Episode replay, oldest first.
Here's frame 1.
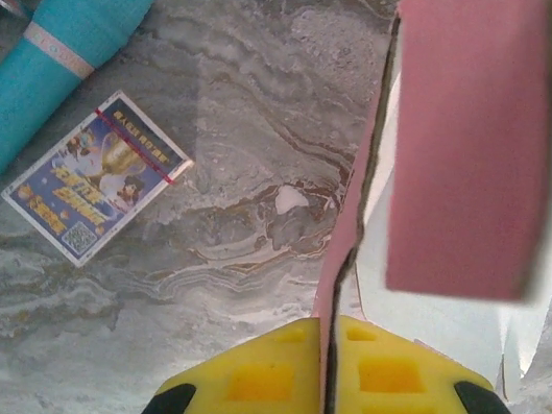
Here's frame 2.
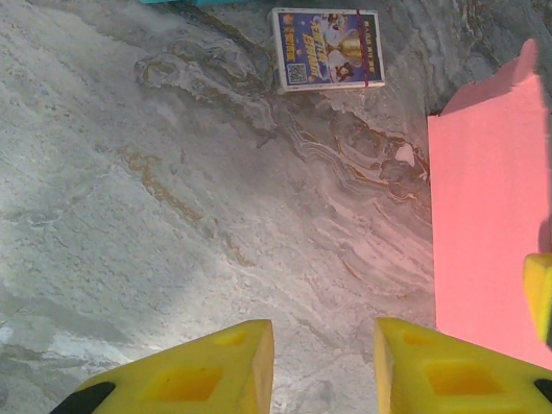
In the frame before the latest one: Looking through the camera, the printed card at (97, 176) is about 9.2 inches away.
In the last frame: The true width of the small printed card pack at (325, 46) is 2.3 inches.
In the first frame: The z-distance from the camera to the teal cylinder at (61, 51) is 8.6 inches.
